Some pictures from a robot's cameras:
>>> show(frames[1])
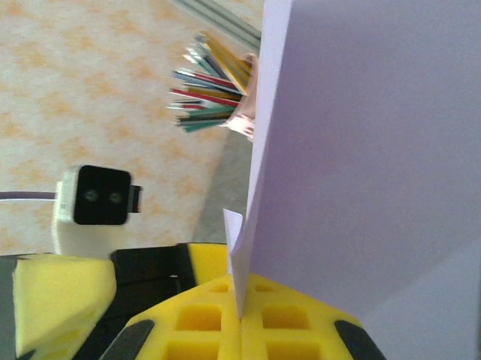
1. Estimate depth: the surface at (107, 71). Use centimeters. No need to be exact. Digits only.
60
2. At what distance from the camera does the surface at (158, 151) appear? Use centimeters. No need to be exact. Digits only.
66
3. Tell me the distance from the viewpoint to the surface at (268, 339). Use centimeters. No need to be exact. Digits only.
6
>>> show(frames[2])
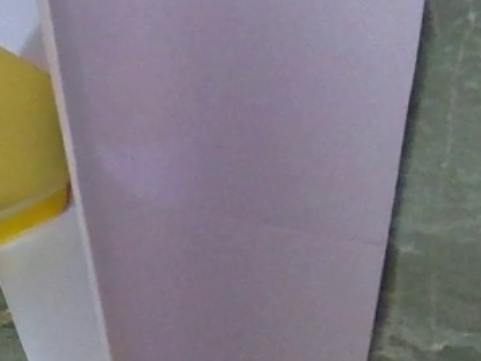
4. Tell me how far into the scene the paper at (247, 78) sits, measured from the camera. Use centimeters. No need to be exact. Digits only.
10
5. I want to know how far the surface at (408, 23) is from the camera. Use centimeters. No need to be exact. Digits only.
9
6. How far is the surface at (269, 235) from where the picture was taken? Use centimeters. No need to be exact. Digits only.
9
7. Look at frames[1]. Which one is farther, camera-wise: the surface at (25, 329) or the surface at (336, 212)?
surface at (336, 212)
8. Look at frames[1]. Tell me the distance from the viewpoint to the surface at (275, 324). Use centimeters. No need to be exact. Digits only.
7
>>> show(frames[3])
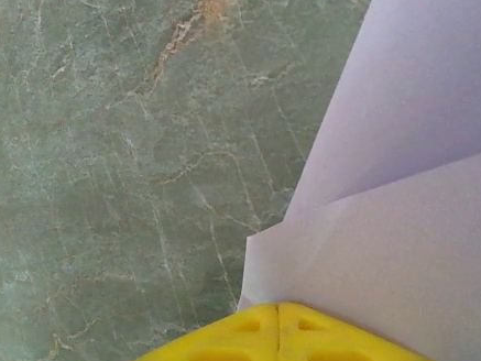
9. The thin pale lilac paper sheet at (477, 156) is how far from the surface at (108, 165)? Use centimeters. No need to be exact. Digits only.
10
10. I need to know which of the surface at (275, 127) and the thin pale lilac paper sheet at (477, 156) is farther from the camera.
surface at (275, 127)
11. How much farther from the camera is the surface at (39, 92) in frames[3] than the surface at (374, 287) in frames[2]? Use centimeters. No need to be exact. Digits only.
6
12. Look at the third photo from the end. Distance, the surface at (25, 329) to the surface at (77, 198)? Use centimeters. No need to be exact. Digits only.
10
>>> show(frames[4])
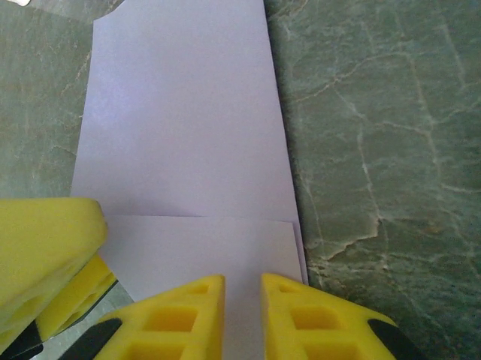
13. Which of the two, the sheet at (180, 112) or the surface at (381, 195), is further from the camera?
sheet at (180, 112)
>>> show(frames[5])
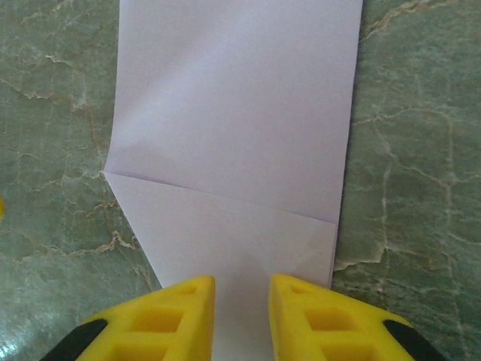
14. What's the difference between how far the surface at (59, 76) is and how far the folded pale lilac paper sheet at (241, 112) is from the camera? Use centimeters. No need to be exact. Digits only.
5
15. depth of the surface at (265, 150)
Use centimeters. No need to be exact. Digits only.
10
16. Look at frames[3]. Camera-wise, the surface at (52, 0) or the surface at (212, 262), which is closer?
surface at (212, 262)
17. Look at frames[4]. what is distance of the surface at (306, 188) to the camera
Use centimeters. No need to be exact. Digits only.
8
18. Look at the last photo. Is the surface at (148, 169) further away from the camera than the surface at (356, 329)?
Yes.
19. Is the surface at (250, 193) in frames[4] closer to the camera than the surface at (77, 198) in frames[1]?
Yes.
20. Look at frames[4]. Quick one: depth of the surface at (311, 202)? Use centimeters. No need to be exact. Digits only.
8
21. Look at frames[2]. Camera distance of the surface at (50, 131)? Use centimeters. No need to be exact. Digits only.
8
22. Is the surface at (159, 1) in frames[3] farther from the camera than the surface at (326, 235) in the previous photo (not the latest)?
Yes.
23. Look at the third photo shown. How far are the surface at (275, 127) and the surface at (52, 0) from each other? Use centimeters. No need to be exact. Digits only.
9
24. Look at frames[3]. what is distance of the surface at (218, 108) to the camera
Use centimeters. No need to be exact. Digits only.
10
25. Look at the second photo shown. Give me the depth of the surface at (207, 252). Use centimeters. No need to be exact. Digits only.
10
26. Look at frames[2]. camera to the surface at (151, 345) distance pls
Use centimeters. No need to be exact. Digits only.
10
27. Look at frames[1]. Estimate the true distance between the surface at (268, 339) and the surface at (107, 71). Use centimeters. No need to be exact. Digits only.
66
